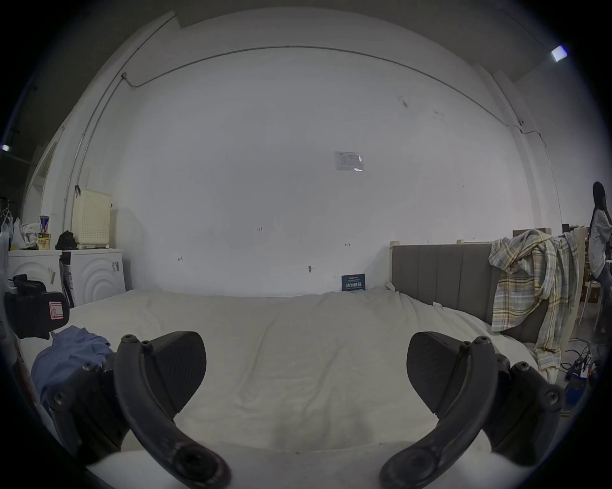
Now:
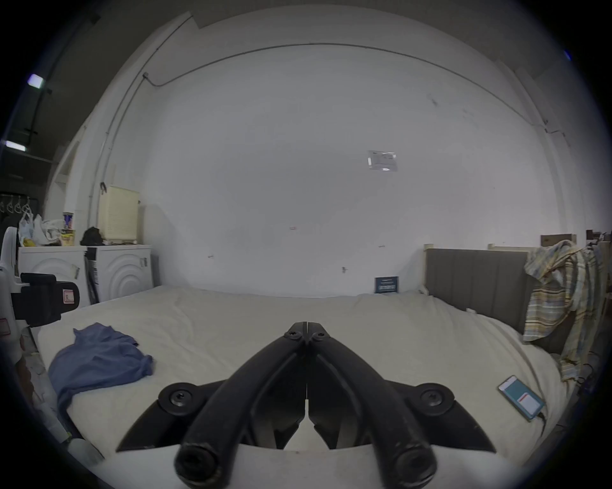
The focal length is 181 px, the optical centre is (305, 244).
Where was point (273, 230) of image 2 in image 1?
[240, 231]
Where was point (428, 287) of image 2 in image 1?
[395, 284]
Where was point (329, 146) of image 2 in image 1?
[296, 147]
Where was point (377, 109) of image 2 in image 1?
[346, 112]
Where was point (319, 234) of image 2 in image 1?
[285, 234]
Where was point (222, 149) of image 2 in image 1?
[191, 151]
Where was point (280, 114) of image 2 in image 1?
[249, 116]
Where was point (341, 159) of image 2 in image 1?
[307, 161]
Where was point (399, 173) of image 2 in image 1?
[365, 173]
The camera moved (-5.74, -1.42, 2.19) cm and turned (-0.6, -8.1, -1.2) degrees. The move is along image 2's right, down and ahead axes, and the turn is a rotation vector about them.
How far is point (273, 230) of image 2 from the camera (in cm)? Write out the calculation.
Match in image 1: (240, 231)
Lens distortion: small
With the camera's turn undone = (240, 231) rotated by (0.6, 8.1, 1.2) degrees = (268, 229)
Disparity in x = 268 − 273 = -5 px, too small to triangulate
Depth by eye ≈ 121.8 cm
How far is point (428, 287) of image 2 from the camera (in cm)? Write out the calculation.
Match in image 1: (395, 284)
Lens distortion: too large to triangulate
Depth by eye ≈ 97.7 cm
